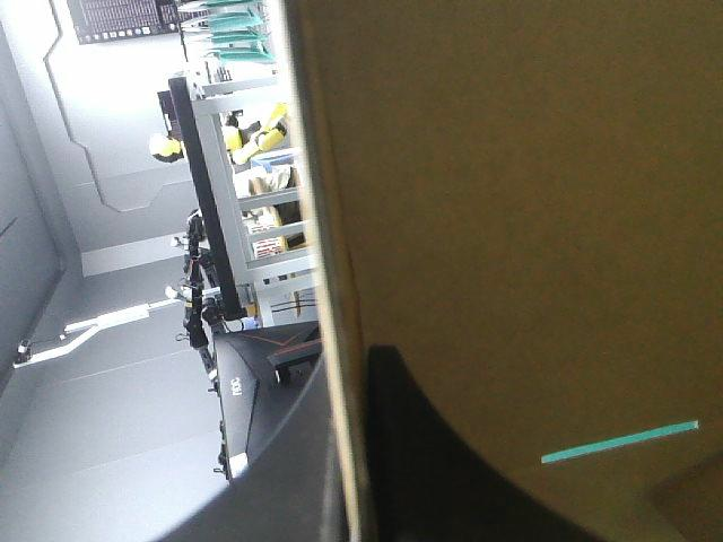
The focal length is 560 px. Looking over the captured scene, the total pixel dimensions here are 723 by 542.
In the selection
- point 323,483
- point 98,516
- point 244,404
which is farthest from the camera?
point 98,516

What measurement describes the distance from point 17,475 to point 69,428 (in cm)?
37.8

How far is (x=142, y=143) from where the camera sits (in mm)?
4888

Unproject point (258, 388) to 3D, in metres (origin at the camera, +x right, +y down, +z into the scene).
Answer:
(-0.322, 0.470, 1.807)

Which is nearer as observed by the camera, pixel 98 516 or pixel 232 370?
pixel 232 370

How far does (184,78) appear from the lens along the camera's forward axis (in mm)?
1823

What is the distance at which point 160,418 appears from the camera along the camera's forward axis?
3561 millimetres

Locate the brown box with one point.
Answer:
(510, 169)

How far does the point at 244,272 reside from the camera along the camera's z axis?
213.7 centimetres

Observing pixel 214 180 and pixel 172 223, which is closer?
pixel 214 180

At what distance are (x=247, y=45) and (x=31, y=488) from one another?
2.867 m

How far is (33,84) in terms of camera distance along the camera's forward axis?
4.566 meters

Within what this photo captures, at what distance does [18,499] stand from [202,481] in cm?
105.9

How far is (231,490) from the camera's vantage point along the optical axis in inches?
2.73

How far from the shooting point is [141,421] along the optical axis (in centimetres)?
355.4

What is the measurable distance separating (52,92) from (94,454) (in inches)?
115.92

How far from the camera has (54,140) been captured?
4.749m

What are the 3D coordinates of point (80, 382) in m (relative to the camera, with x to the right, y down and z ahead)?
(-1.969, 0.988, 4.011)
